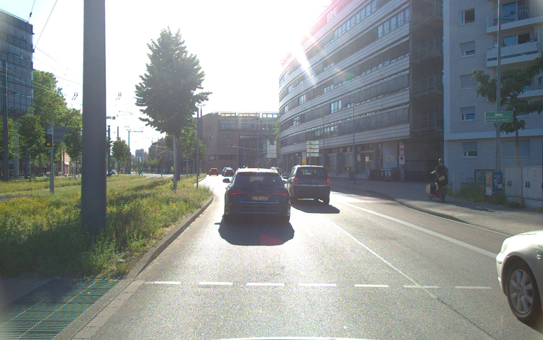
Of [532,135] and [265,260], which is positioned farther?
[532,135]

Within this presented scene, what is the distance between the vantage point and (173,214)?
39.5 feet

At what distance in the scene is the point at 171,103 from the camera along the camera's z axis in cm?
1787

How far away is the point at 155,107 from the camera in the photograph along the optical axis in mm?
17617

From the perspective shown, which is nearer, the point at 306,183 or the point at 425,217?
the point at 425,217

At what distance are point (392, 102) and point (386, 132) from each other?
3.23 m

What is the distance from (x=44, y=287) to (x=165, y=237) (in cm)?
340

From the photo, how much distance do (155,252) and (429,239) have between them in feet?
20.7

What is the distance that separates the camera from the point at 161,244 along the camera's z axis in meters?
8.51

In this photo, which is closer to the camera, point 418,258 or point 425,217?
point 418,258

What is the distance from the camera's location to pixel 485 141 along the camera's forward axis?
132ft

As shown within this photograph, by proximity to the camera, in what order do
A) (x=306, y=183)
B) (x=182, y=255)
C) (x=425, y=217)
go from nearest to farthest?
(x=182, y=255)
(x=425, y=217)
(x=306, y=183)

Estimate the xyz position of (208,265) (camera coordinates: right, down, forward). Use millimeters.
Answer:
(-1096, 1497, 7360)

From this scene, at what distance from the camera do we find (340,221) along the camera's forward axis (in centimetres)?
1371

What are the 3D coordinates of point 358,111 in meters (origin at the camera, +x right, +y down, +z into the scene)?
(10.42, -6.64, 57.49)

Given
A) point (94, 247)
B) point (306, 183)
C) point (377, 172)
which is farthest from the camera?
point (377, 172)

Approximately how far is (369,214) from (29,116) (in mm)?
34862

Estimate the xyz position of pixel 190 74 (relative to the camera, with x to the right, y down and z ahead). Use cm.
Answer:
(-334, -342, 1779)

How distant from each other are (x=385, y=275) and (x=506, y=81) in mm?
16756

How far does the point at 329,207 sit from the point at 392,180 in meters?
31.3

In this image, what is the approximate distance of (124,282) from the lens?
6192 mm

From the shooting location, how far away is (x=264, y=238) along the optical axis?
405 inches

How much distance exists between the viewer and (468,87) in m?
41.0
